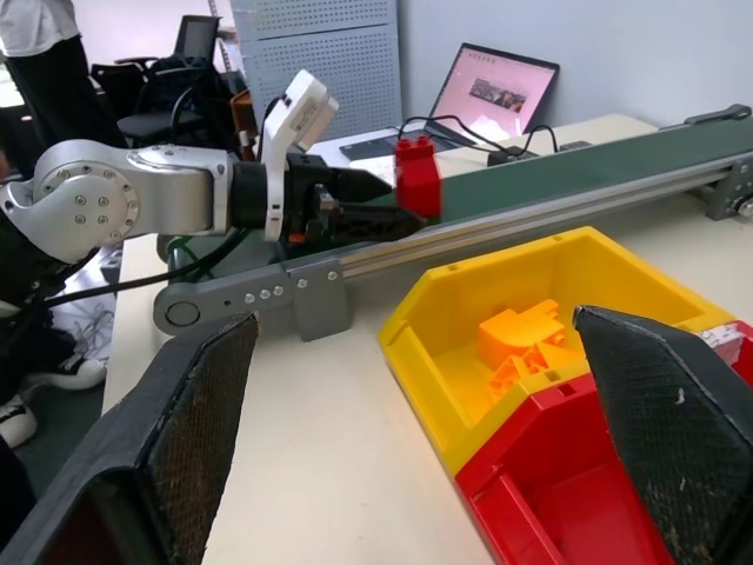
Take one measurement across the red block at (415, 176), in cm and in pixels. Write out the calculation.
True size ≈ 3.5 cm
Opposite edges: (395, 176), (439, 176)
Size in pixels = 439 − 395 = 44 px
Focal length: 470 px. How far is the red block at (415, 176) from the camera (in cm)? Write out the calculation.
Depth = focal length × true size / size in pixels = 470 × 3.5 / 44 = 37.4 cm
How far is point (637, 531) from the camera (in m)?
0.23
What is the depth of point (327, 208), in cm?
31.2
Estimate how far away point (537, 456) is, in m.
0.23
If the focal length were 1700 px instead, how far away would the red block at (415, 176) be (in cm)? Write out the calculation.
Depth = focal length × true size / size in pixels = 1700 × 3.5 / 44 = 135.2 cm
